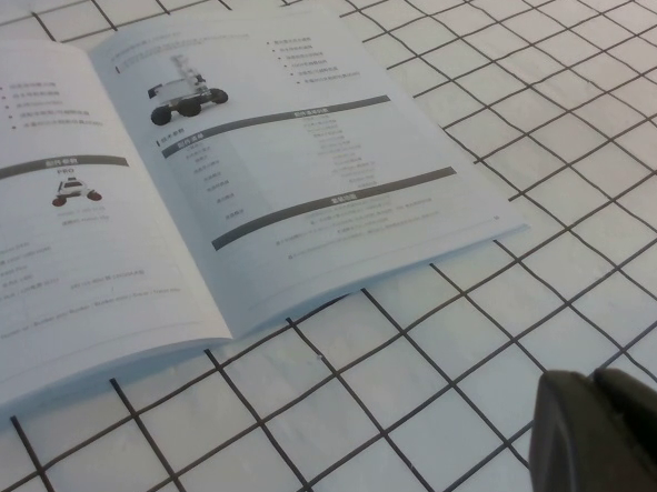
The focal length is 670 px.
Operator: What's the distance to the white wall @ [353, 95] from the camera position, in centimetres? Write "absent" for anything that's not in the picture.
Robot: absent
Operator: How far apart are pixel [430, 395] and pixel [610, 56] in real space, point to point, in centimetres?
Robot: 36.4 cm
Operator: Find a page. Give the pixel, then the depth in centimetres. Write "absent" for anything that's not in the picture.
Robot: [317, 164], 45.1 cm
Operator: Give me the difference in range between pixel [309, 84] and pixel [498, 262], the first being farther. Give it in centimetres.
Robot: 9.8 cm
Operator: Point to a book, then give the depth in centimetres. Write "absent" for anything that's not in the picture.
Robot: [61, 231], 37.4 cm
